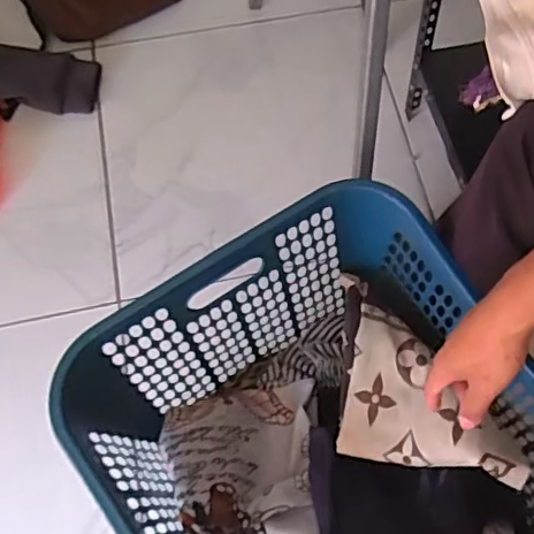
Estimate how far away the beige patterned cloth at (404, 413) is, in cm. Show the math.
Edges: (339, 422), (528, 461)
Real span ~ 21.4 cm
Span in the image = sqrt((528 - 339)**2 + (461 - 422)**2) = 193 px
Focal length ~ 660 px
Depth = focal length * real span / span in the image = 660 * 21.4 / 193 = 73.2 cm
